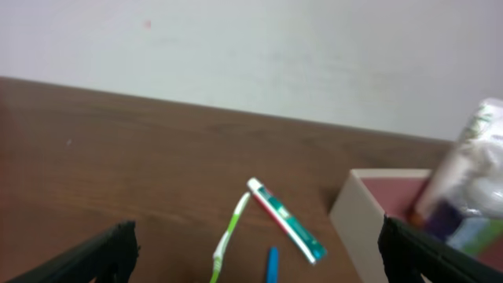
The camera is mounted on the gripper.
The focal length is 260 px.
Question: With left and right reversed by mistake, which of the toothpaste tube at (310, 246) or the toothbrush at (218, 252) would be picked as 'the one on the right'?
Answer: The toothbrush.

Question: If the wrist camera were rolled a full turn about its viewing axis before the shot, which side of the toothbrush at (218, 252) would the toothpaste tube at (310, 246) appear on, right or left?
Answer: Right.

